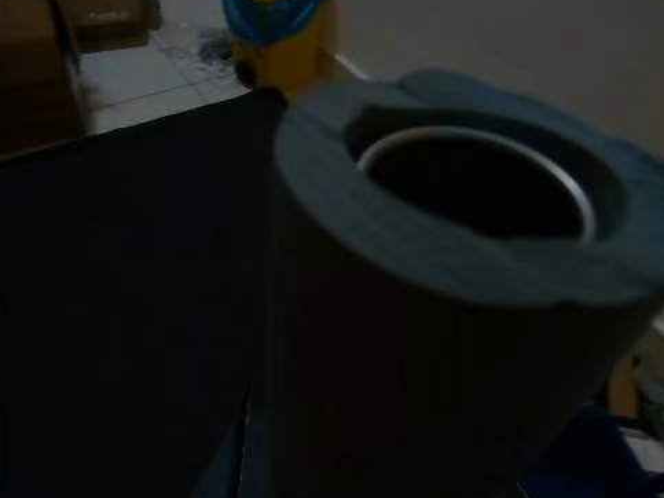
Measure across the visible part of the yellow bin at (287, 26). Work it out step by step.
Actual size ≈ 21.5 cm
Endpoints: (228, 26), (321, 26)
Apparent size = 321 - 228 = 93 px
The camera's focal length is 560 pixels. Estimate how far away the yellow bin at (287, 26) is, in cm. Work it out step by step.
Depth = focal length · actual size / apparent size = 560 · 21.5 / 93 = 129.5 cm
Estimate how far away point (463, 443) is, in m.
0.05
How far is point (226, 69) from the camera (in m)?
1.43
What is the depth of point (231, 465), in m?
0.08
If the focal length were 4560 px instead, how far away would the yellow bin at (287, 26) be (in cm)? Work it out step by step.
Depth = focal length · actual size / apparent size = 4560 · 21.5 / 93 = 1054.2 cm
